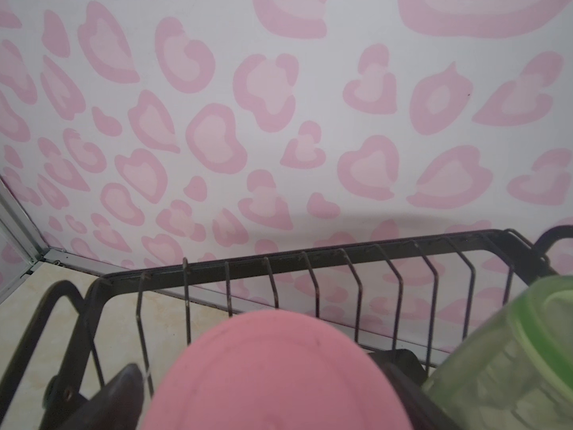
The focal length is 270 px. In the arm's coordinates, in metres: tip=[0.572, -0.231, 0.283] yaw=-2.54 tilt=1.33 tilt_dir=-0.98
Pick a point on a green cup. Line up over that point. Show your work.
Green cup: at (554, 361)
Going straight down, the gripper lands at: (258, 377)
Gap right in the picture ≈ 0.088 m
Gap up in the picture ≈ -0.004 m
Picture right, in the arm's axes = (cos(yaw), sin(yaw)) = (cos(-2.54), sin(-2.54)) = (-0.824, -0.566)
Picture up, in the arm's axes = (-sin(yaw), cos(yaw)) = (0.566, -0.824)
Move = gap right · picture right + gap up · picture up = 0.088 · (-0.824, -0.566) + (-0.004) · (0.566, -0.824) = (-0.075, -0.047) m
Goal = tip + move = (0.572, -0.231) + (-0.075, -0.047) = (0.497, -0.278) m
Distance to move = √((-0.075)² + (-0.047)²) = 0.089 m
Lined up to begin with (within 0.02 m)? 0.089 ≥ 0.02, so no
